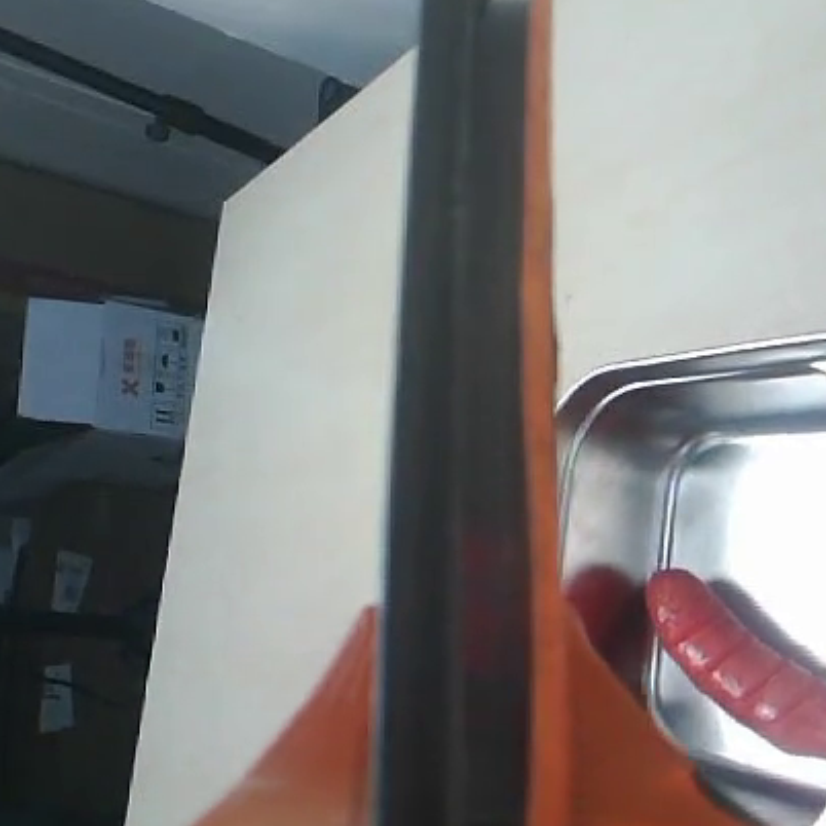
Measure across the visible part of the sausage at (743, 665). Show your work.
True size ≈ 2.6 cm
Edge pixels: (716, 701), (763, 641)
Apparent size = sqrt((763 - 716)^2 + (701 - 641)^2) = 76 px
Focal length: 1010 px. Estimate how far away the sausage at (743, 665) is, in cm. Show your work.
Distance = focal length * true size / apparent size = 1010 * 2.6 / 76 = 34.6 cm
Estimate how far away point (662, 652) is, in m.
0.396
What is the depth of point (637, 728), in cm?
8.7
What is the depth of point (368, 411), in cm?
63.9
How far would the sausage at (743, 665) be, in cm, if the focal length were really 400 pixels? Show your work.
Distance = focal length * true size / apparent size = 400 * 2.6 / 76 = 13.7 cm
